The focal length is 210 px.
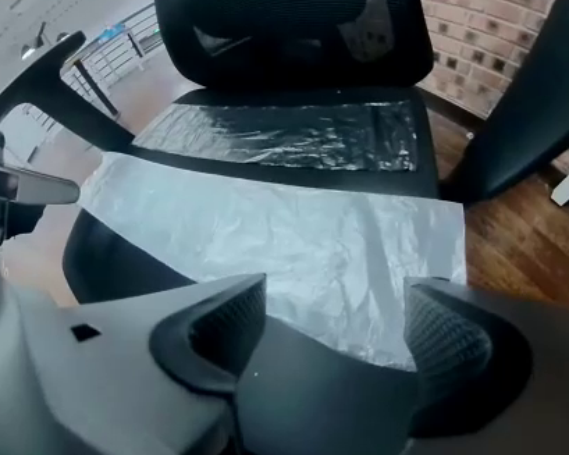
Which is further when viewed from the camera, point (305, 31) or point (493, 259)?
point (493, 259)

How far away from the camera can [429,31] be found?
425mm

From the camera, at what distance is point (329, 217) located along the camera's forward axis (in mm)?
166

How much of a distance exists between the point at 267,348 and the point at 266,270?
5.5cm

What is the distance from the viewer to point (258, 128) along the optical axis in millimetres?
256

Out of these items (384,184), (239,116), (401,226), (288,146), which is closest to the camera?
(401,226)

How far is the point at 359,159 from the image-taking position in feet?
0.597

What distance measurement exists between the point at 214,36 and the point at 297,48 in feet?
0.502

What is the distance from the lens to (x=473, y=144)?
119 millimetres

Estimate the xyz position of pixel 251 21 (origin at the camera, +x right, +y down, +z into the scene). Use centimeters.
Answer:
(-6.9, -29.7, 22.3)

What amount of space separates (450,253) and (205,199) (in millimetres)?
226

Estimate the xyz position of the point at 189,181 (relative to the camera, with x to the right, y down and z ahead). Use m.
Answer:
(-0.113, -0.050, 0.242)

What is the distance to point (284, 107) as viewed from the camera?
0.868 ft

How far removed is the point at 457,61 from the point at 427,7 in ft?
0.774

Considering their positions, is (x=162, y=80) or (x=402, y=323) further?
(x=162, y=80)

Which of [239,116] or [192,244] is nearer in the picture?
[192,244]

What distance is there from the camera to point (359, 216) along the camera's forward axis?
0.514ft

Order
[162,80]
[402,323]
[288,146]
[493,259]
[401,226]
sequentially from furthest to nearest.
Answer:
[162,80], [493,259], [288,146], [401,226], [402,323]

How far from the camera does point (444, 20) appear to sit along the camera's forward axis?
13.56 inches

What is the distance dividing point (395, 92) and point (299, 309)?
0.902 ft

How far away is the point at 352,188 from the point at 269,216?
7.7 centimetres

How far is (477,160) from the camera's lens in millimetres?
113

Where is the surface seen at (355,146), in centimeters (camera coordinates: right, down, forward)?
(7.0, -8.0, 19.1)
